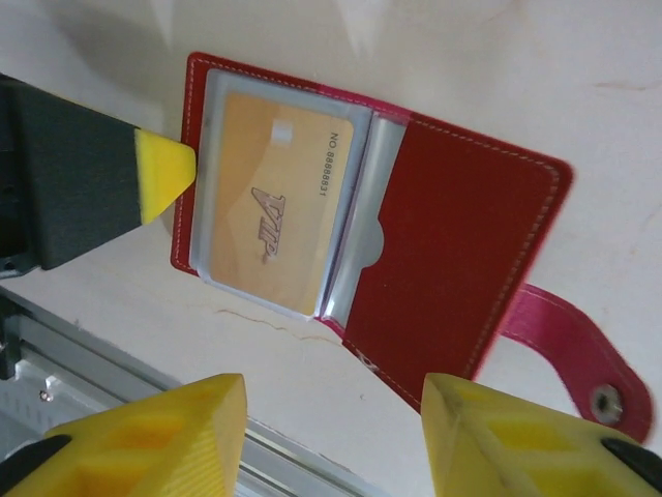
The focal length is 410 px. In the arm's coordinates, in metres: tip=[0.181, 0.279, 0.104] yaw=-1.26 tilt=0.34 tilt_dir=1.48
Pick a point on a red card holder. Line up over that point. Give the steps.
Red card holder: at (465, 233)
Spot straight below the gripper: (393, 274)
Offset right in the image ≈ 0.025 m
Offset up in the image ≈ 0.021 m
Image right, in the arm's axes = (cos(yaw), sin(yaw)) = (cos(-1.26), sin(-1.26)) = (0.306, -0.952)
Image up, in the arm's axes = (-sin(yaw), cos(yaw)) = (0.952, 0.306)
Move = offset right × image right + offset up × image up = 0.025 × (0.306, -0.952) + 0.021 × (0.952, 0.306) = (0.028, -0.017) m
New position = tip + move = (0.181, 0.279) + (0.028, -0.017) = (0.209, 0.262) m
Distance to move = √(0.028² + (-0.017)²) = 0.033 m
Already lined up (within 0.02 m)? 0.033 ≥ 0.02, so no
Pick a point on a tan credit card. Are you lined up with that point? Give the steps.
Tan credit card: at (274, 202)
Spot straight below the gripper: (393, 274)
Offset right in the image ≈ -0.052 m
Offset up in the image ≈ 0.024 m
Image right, in the arm's axes = (cos(yaw), sin(yaw)) = (cos(-1.26), sin(-1.26)) = (0.306, -0.952)
Image up, in the arm's axes = (-sin(yaw), cos(yaw)) = (0.952, 0.306)
Move = offset right × image right + offset up × image up = -0.052 × (0.306, -0.952) + 0.024 × (0.952, 0.306) = (0.007, 0.057) m
New position = tip + move = (0.181, 0.279) + (0.007, 0.057) = (0.188, 0.336) m
Distance to move = √(0.007² + 0.057²) = 0.057 m
Lined up (within 0.02 m)? 0.057 ≥ 0.02, so no
